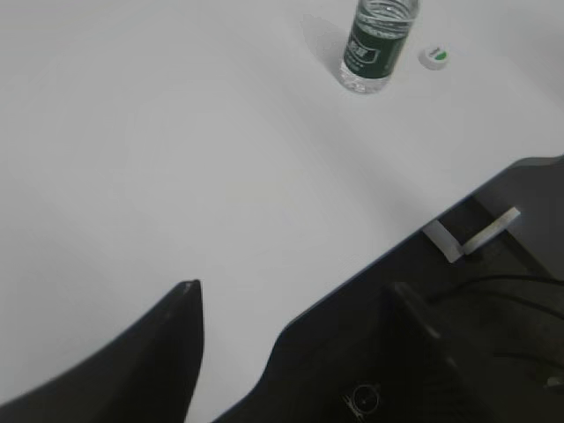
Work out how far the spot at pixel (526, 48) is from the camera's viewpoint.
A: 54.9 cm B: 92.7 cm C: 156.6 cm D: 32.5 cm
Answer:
A: 54.9 cm
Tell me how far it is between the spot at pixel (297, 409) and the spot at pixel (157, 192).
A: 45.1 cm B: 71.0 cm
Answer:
B: 71.0 cm
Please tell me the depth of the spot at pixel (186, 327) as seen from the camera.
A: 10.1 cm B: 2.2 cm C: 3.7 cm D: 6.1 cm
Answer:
A: 10.1 cm
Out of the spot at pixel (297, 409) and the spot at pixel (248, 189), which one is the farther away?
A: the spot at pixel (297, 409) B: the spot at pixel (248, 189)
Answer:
A: the spot at pixel (297, 409)
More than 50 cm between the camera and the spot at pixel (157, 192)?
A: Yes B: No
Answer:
B: No
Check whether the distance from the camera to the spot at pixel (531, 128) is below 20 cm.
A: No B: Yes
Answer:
A: No
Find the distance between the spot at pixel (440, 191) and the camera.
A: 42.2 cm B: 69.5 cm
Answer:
A: 42.2 cm
